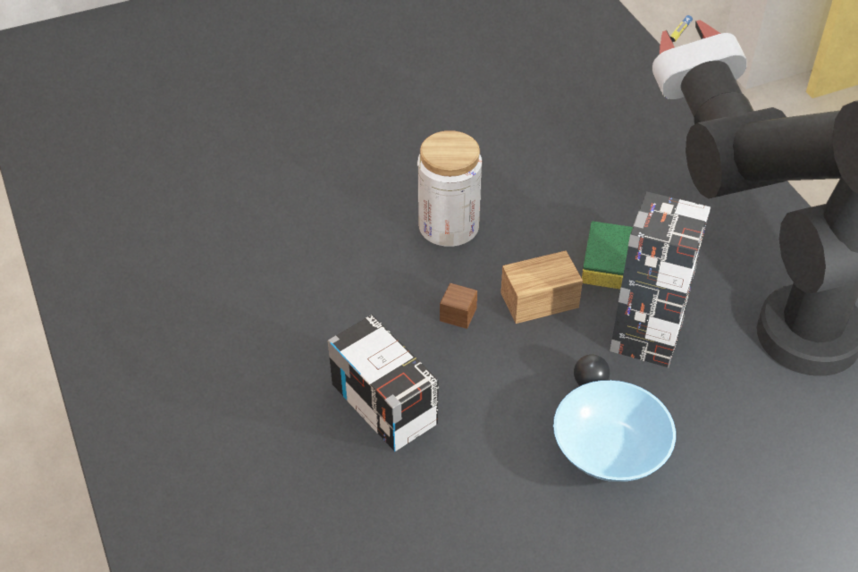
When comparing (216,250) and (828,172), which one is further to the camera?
(216,250)

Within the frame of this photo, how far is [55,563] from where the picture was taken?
2.282 meters

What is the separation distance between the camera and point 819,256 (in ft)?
4.256

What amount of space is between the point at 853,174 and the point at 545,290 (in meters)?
0.402

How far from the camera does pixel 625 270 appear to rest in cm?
134.3

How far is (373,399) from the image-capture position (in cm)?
132.7

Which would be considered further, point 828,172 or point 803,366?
point 803,366

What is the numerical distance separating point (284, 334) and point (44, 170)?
47.6cm

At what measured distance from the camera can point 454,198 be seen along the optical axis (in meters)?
1.502

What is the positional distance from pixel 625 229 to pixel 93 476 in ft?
2.396

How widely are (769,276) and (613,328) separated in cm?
22.8

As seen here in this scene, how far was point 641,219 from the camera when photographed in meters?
1.316

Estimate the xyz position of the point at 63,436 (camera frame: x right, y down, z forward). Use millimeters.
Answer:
(-767, 316, 2482)

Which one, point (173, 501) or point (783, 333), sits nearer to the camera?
point (173, 501)

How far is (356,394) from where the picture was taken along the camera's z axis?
1366 millimetres

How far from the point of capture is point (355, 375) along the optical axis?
1.338 m

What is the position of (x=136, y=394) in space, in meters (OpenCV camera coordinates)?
(-0.349, 0.129, 1.409)
